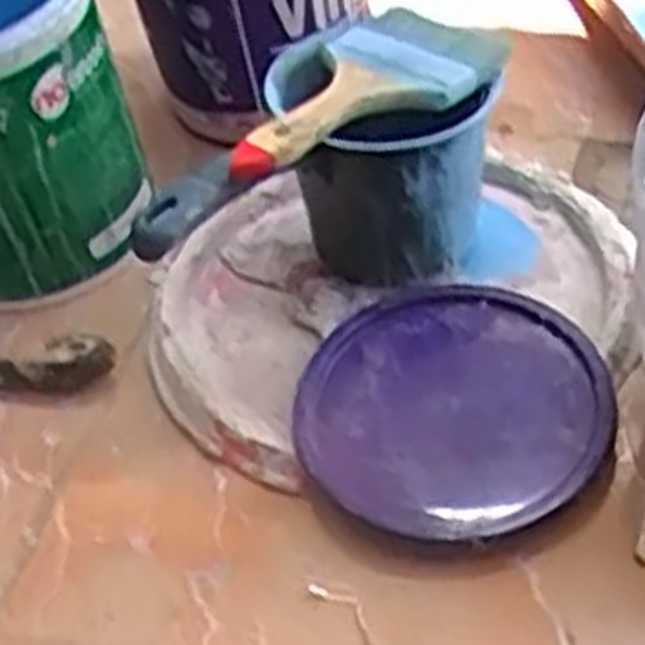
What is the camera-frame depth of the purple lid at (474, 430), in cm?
73.4
